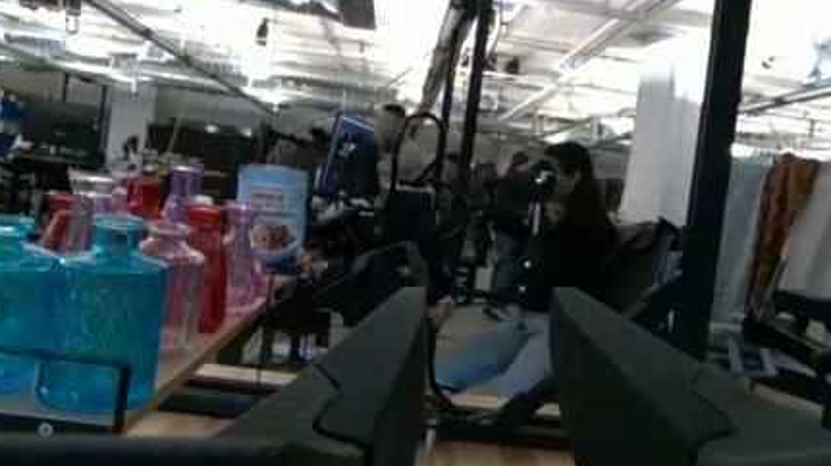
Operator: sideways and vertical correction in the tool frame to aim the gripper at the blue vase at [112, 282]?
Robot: Left 19.3 cm, then down 10.1 cm.
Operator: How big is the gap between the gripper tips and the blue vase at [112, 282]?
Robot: Approximately 30.5 cm.
